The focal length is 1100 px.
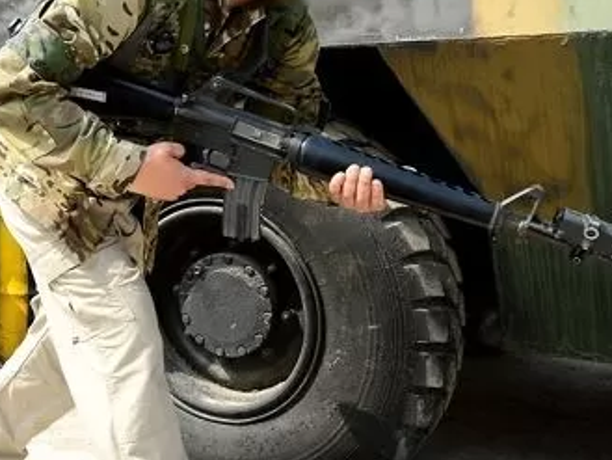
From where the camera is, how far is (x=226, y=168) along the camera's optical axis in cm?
214

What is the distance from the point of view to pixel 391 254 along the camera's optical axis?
8.37 ft

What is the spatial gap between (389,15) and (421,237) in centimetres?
51

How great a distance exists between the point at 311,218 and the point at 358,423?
0.49m

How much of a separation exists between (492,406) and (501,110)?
1672 mm

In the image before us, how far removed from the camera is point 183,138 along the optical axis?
2.14 meters

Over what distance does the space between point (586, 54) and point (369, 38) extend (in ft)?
1.58

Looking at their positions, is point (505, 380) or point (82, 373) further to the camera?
point (505, 380)

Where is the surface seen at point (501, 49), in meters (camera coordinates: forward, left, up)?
(2.42, -0.42, 0.39)

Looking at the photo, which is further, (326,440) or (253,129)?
(326,440)

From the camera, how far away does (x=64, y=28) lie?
1942 millimetres

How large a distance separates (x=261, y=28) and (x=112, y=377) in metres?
0.76

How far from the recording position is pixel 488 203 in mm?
2115

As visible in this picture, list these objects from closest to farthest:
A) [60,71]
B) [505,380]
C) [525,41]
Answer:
[60,71] → [525,41] → [505,380]

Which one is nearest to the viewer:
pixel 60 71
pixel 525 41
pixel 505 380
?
pixel 60 71

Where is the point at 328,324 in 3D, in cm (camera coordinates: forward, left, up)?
(261, -5, -22)

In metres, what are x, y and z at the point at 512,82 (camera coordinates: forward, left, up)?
(2.46, -0.45, 0.32)

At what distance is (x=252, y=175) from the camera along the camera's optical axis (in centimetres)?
216

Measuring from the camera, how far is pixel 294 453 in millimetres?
2663

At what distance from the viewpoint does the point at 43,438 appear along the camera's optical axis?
3310 mm

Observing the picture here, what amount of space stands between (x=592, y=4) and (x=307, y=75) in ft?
1.99

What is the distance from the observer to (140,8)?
2.00 meters

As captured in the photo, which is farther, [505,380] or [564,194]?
[505,380]
